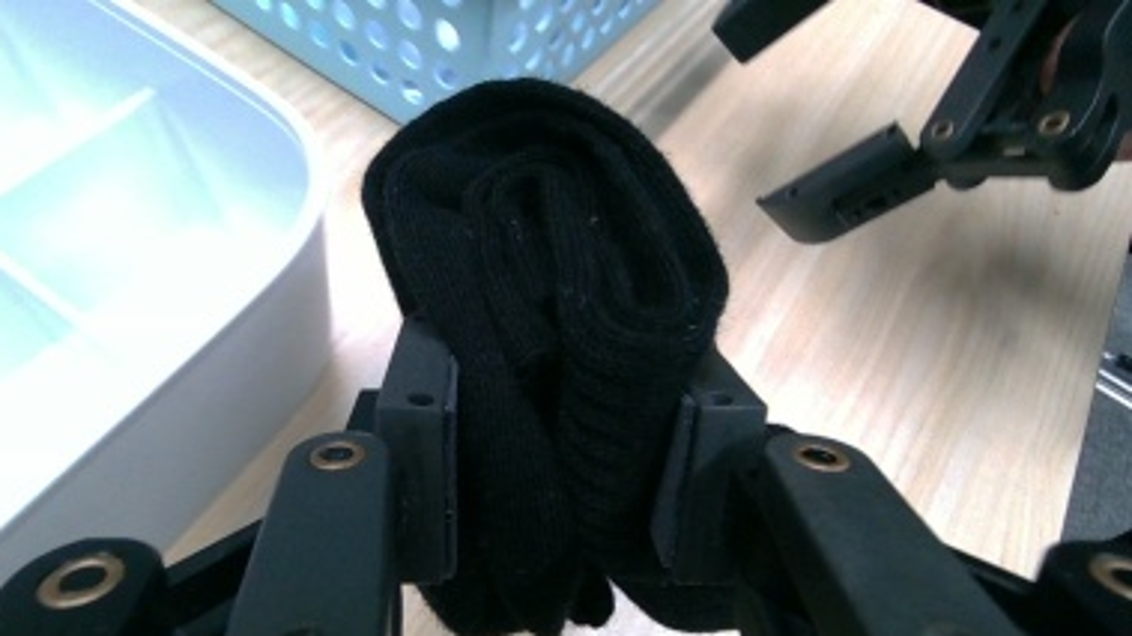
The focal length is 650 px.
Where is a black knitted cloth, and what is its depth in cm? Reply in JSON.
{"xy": [548, 252], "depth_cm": 8.7}
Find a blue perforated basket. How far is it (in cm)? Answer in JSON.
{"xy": [404, 52], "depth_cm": 22.0}
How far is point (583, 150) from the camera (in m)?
0.090
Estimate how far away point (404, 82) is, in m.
0.232
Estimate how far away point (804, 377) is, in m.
0.225
